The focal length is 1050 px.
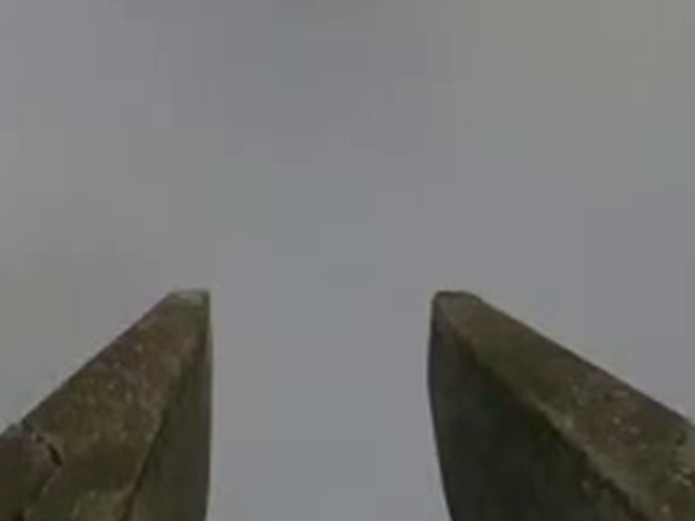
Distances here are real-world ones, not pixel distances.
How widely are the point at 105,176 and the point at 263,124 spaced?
0.063 m

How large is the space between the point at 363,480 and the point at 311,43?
16.8 cm

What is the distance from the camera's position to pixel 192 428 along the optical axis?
0.283 ft

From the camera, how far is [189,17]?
40.4 centimetres

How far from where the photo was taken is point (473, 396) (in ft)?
0.306

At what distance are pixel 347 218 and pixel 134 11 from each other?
119 millimetres

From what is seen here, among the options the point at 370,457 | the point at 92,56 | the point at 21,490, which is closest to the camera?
the point at 21,490

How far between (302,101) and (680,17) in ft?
0.550

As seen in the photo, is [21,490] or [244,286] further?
[244,286]

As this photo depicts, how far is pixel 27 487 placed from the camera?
66 millimetres

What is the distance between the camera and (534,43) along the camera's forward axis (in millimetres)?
427

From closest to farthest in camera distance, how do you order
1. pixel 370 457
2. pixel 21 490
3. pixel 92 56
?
pixel 21 490
pixel 370 457
pixel 92 56

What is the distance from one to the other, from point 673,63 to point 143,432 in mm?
399

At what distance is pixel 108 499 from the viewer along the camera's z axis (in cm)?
6.4

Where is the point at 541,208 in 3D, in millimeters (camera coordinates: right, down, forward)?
(70, -20, 397)

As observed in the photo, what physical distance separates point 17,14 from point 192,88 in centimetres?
7.6

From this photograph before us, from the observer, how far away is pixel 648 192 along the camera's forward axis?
16.02 inches

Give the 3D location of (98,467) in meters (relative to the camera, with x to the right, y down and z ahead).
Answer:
(-0.016, 0.013, 0.068)

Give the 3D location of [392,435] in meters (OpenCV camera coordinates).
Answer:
(0.013, 0.056, 0.352)

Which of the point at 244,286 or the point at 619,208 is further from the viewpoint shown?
the point at 619,208

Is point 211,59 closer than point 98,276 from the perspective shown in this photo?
No

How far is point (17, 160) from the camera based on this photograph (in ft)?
1.206

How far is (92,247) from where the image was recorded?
0.359 metres
